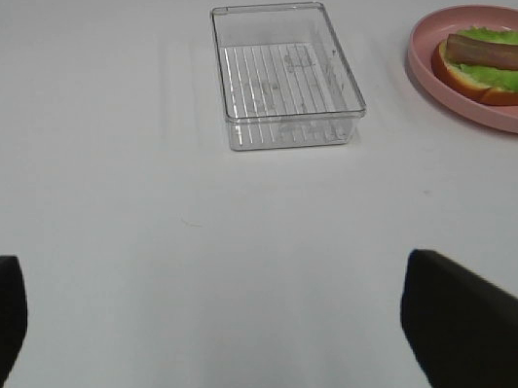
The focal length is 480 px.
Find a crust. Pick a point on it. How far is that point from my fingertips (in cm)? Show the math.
Where the fingertips would meet: at (212, 286), depth ≈ 12.1 cm
Crust: at (493, 96), depth ≈ 50.2 cm
Forward = object depth − fingertip depth = 50.2 − 12.1 = 38.1 cm
Right of the fingertips ≈ 29.0 cm
Down from the fingertips ≈ -9.8 cm
Total distance = √(forward² + right² + down²) = √(38.1² + 29.0² + (-9.8)²) = 48.9 cm
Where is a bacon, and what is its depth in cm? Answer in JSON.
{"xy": [466, 51], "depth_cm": 53.1}
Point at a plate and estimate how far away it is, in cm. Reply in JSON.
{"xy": [434, 26], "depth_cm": 58.9}
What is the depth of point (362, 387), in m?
0.332
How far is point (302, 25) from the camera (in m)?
0.586
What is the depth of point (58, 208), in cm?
43.3
